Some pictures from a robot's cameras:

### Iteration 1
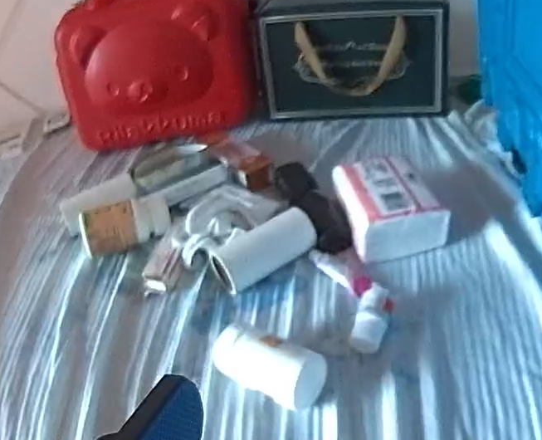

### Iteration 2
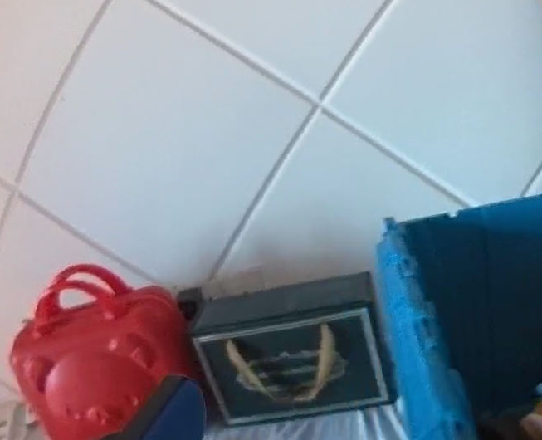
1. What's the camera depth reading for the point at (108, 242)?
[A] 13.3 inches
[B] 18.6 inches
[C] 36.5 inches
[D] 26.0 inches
[C]
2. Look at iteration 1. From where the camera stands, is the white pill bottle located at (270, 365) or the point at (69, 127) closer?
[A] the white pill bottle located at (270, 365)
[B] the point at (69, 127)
[A]
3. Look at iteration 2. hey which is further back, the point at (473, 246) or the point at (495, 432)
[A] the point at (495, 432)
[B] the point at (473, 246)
[B]
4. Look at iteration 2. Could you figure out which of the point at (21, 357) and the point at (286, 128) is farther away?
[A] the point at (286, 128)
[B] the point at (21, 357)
[A]
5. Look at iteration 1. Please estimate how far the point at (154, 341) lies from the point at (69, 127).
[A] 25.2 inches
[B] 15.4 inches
[A]
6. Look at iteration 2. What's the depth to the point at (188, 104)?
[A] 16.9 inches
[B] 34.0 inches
[B]
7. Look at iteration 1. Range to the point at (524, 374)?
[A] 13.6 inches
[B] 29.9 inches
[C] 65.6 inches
[A]
